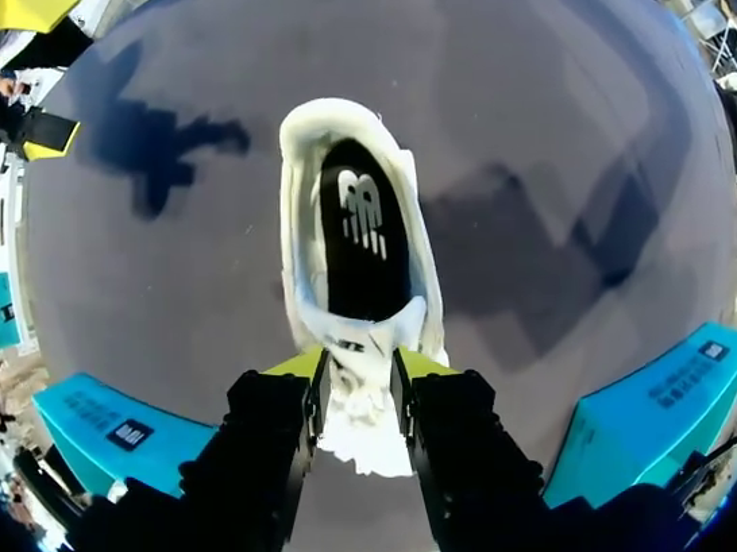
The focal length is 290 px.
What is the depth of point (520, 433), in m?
0.220
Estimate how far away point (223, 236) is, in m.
0.239
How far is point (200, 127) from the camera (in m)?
0.238
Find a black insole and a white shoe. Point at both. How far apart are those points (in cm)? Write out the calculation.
Black insole: at (362, 222), depth ≈ 18.8 cm
White shoe: at (362, 298), depth ≈ 19.3 cm
Gap across the image ≈ 5.2 cm
Depth gap = 19.3 - 18.8 = 0.5 cm
Distance = sqrt(gap across the image^2 + depth gap^2) = sqrt(5.2^2 + 0.5^2) = 5.2 cm
